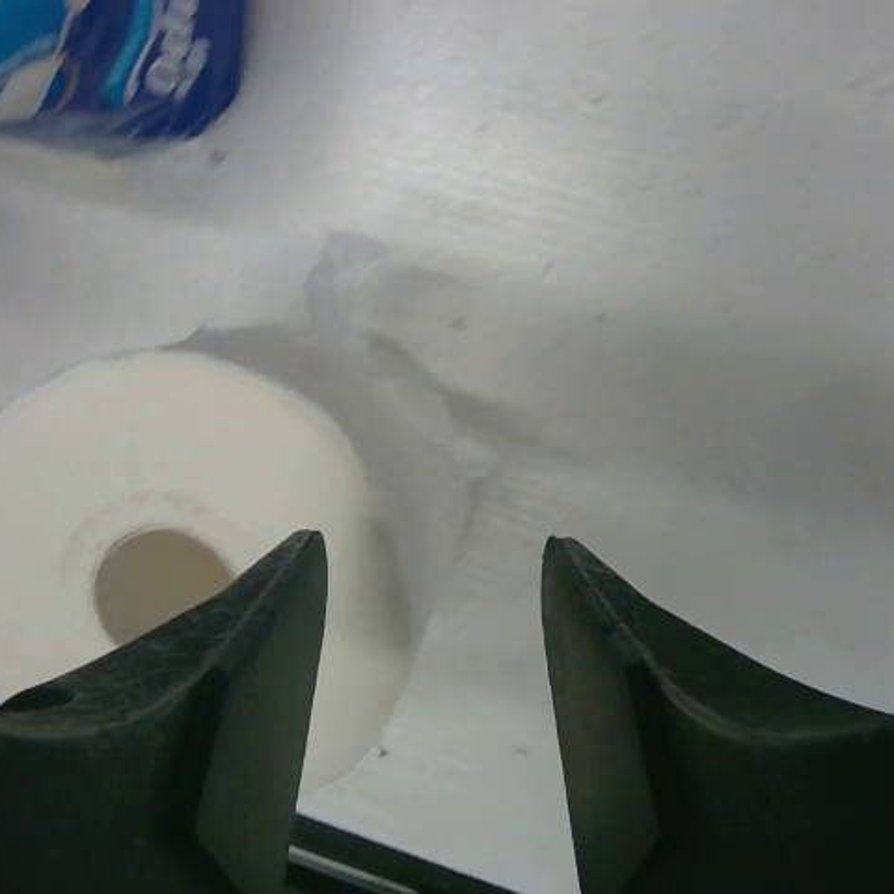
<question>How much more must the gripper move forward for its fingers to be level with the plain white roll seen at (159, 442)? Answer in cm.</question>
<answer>approx. 2.9cm</answer>
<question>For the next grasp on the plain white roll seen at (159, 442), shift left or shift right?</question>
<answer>left</answer>
